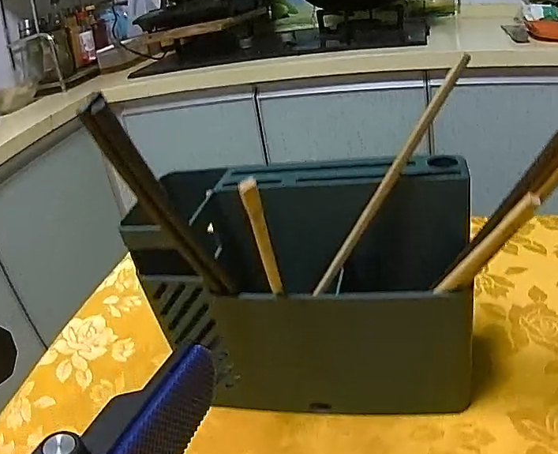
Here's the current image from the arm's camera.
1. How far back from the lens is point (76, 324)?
0.491 m
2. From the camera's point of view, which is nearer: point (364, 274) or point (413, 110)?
point (364, 274)
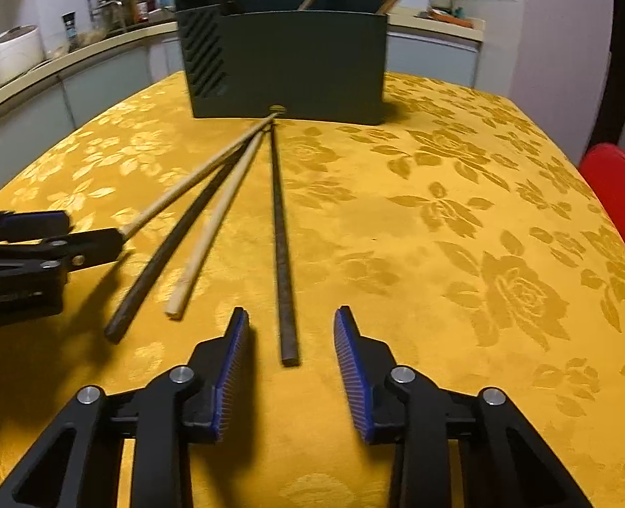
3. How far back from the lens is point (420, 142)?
0.266 m
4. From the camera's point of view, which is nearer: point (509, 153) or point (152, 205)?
point (152, 205)
